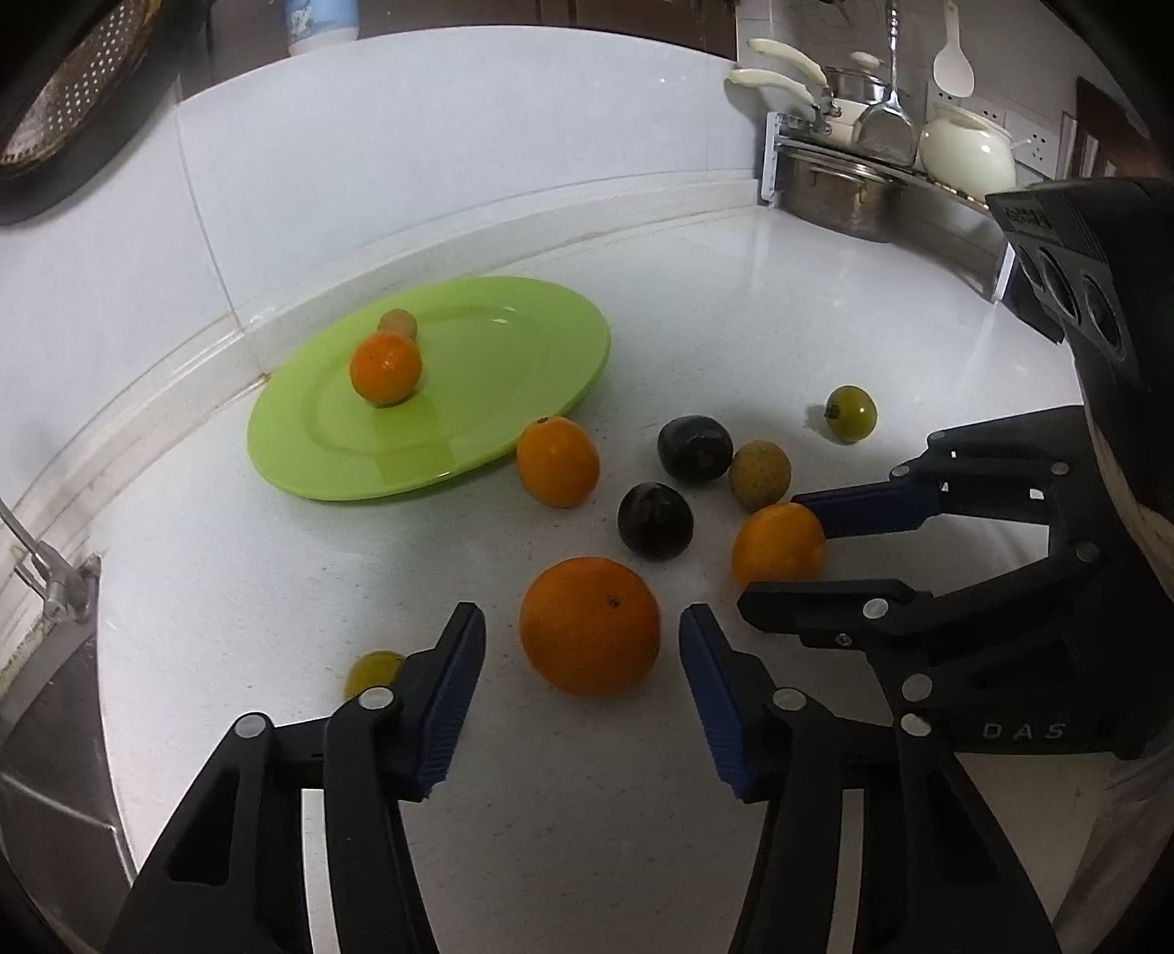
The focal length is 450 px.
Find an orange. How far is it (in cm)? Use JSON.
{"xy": [588, 621], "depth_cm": 10.7}
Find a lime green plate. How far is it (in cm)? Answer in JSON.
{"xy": [511, 352], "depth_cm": 24.9}
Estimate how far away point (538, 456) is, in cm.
15.9
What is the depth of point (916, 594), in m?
0.088
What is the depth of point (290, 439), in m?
0.199
